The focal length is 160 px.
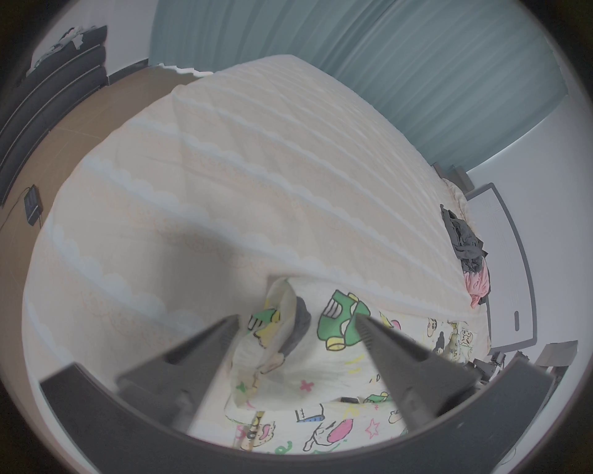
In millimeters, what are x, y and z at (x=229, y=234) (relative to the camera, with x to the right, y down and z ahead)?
(-54, -2, 126)

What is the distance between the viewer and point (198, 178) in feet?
0.425

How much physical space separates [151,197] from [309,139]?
8.98 inches

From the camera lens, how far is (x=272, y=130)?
20.1cm

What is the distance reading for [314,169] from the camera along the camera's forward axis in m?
0.206

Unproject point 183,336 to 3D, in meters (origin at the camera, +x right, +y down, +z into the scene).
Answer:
(-0.075, 0.067, 0.083)

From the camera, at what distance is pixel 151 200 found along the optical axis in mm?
103

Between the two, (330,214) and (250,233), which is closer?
(250,233)

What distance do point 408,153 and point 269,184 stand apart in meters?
0.796

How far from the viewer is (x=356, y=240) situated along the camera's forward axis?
19.1 cm

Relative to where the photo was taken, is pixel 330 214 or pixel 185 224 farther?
pixel 330 214

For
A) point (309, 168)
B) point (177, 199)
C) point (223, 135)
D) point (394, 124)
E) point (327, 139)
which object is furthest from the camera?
point (394, 124)

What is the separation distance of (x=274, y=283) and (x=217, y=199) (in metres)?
0.088

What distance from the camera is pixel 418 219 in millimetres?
325

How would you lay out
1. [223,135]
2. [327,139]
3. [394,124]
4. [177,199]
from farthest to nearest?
1. [394,124]
2. [327,139]
3. [223,135]
4. [177,199]

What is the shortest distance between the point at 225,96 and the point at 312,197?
225 millimetres

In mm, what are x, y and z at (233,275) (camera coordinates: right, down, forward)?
(-47, 29, 115)

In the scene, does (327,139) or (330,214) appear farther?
(327,139)

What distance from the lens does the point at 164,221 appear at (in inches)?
4.11

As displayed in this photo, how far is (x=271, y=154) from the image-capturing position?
181 millimetres

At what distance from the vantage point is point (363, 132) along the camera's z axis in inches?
15.02

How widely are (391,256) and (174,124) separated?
33.5cm

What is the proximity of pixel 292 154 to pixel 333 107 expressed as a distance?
31.6 centimetres
